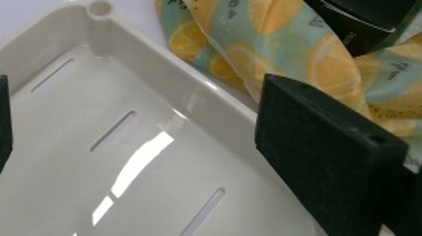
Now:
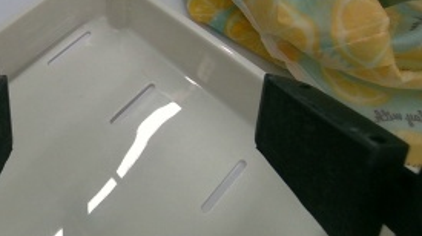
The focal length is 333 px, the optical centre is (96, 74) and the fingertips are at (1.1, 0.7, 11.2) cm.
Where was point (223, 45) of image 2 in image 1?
[207, 80]
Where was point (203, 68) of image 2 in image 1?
[186, 98]
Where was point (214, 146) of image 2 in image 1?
[195, 173]
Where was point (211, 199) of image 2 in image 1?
[190, 227]
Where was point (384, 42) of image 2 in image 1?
[358, 100]
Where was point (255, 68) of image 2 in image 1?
[240, 104]
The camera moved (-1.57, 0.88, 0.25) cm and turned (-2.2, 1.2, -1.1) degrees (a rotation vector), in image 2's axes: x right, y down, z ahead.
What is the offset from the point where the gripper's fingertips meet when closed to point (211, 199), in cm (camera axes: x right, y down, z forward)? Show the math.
Match in image 1: (190, 227)
Lens distortion: small
Corrected for the turn = (190, 227) rotated by (2.2, -1.2, 1.1) degrees = (178, 213)
Parallax in x = 178 - 211 = -33 px
Pixels from centre = 178 - 96 = 82 px
Depth = (focal length * move right - pixels from centre * move ahead) / parallax = (333 * (-1.57) - 82 * 0.25) / (-33) = (-522.81 - 20.5) / (-33) = -543.31 / (-33) = 16.5 cm
Right of the camera = (x - centre x) * depth / focal length = (211 - 96) * 16.5 / 333 = 5.7 cm
Down from the camera = (y - centre y) * depth / focal length = (199 - 74) * 16.5 / 333 = 6.2 cm
Offset = (right, down, depth) - fingertips = (5.7, 6.2, 16.5) - (1.1, 0.7, 11.2) = (4.6, 5.5, 5.3) cm
Between the fingers? no
